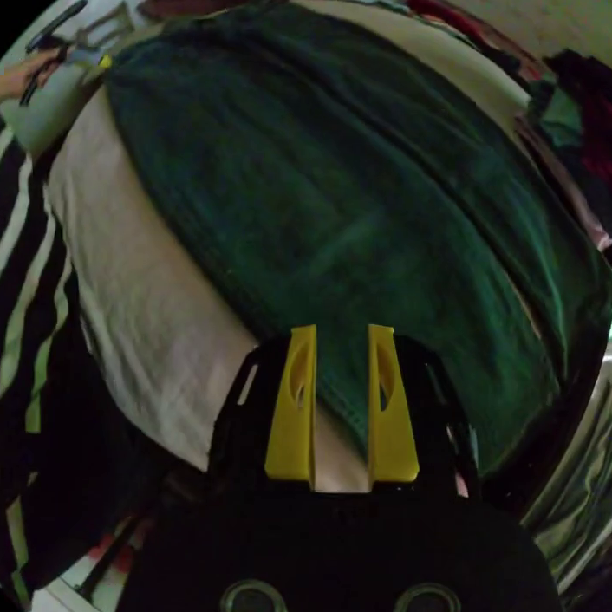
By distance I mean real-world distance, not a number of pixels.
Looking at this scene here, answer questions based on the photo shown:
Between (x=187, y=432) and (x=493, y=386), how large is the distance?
34.0 centimetres

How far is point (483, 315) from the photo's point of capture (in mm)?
228

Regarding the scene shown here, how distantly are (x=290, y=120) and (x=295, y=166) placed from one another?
2.93 inches

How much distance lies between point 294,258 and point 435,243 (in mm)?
154

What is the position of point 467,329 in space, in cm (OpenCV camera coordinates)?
(17.6, 2.3, 22.6)

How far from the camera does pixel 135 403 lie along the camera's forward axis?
204 mm

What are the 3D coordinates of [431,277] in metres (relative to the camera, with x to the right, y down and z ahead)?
(0.130, -0.032, 0.232)

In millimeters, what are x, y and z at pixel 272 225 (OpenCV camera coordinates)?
(-33, -78, 230)

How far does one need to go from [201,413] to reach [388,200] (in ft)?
0.944

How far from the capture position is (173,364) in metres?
0.211

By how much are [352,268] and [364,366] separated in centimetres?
9.4

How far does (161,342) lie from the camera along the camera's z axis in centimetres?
21.3

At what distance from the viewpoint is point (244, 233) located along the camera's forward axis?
0.228m

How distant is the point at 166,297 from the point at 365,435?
0.238 meters

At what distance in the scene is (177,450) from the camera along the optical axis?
0.201 m

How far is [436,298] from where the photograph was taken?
229 mm

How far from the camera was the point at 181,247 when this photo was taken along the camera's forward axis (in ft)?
0.741

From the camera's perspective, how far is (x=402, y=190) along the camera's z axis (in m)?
0.243
